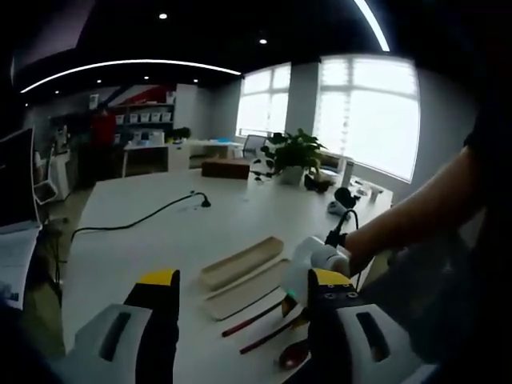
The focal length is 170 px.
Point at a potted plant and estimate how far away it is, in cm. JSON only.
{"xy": [294, 154], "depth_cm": 102.0}
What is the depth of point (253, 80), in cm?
385.4
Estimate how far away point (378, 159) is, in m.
1.88
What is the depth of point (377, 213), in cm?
77.4
